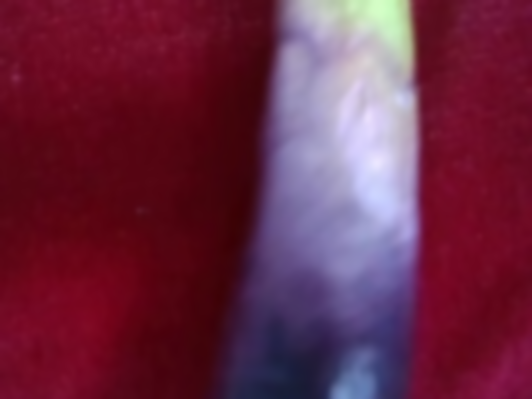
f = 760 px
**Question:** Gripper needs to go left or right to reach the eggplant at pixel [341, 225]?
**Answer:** right

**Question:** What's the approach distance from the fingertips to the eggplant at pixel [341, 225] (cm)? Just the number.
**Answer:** 5.3

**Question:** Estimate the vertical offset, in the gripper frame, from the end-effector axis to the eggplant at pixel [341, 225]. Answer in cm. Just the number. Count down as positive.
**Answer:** -0.4

